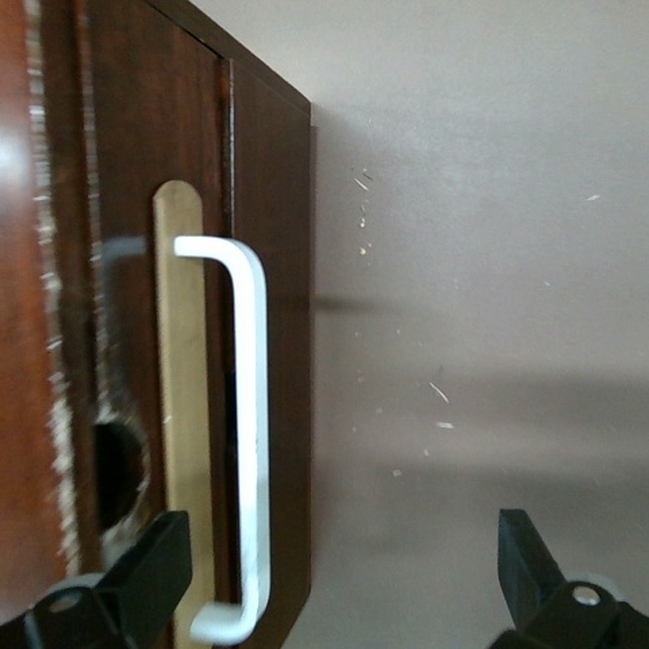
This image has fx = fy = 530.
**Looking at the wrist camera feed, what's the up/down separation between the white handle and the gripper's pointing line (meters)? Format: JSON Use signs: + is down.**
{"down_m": 0.063}

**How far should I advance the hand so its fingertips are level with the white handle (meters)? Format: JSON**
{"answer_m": 0.046}

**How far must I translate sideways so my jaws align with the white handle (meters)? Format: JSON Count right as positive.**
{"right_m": -0.056}

